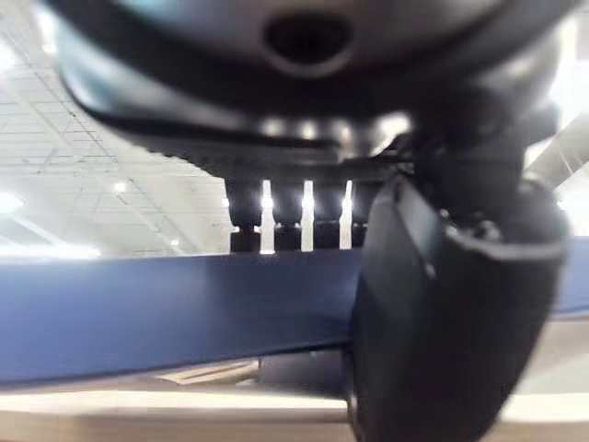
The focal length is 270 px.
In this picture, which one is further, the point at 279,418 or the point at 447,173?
the point at 279,418

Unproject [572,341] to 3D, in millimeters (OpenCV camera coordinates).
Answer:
(132, 52, 134)

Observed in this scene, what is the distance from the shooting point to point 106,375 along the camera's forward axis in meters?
0.058

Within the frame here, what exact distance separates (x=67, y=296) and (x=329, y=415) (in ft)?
0.261

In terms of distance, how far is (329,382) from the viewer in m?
0.100

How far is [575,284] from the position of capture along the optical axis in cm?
8.9

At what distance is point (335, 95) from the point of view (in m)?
0.046

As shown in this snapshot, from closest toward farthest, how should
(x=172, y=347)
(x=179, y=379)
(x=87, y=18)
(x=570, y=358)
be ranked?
1. (x=87, y=18)
2. (x=172, y=347)
3. (x=179, y=379)
4. (x=570, y=358)

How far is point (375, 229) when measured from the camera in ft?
0.198

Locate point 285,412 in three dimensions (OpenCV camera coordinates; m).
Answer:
(-0.006, 0.053, 0.083)

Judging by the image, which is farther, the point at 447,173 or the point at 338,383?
the point at 338,383

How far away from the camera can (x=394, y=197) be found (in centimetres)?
5.5

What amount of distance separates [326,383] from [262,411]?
2.6cm

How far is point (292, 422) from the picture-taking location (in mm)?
82

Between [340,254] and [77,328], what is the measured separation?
0.072 meters

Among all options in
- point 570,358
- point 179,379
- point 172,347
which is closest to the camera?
point 172,347

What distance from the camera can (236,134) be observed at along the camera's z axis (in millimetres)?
50

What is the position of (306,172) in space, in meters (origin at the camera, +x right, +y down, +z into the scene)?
(0.000, -0.017, 0.073)

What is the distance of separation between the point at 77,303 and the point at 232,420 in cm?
5.3

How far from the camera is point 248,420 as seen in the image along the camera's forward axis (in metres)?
0.081

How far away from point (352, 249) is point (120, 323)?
0.069 metres

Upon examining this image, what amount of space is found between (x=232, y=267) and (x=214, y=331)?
0.069 ft
